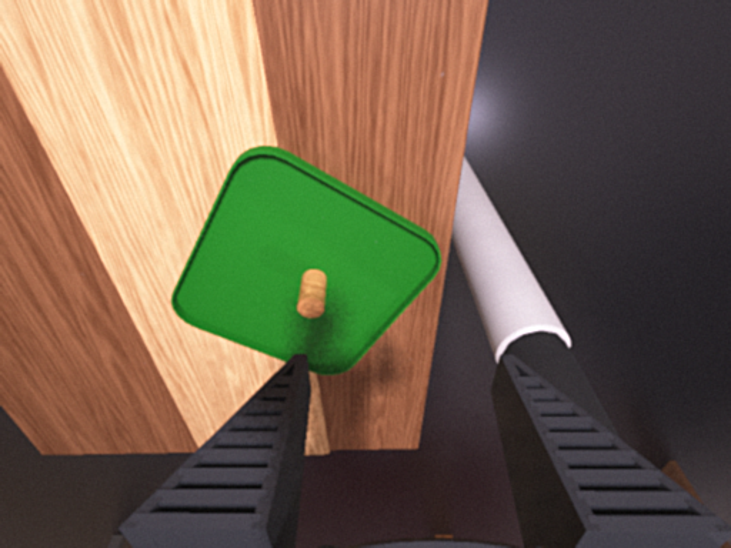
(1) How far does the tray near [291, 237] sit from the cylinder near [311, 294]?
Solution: 6.2 cm
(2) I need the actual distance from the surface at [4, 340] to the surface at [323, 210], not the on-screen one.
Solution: 43.2 cm
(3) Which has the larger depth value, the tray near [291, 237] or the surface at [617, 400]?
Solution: The surface at [617, 400]
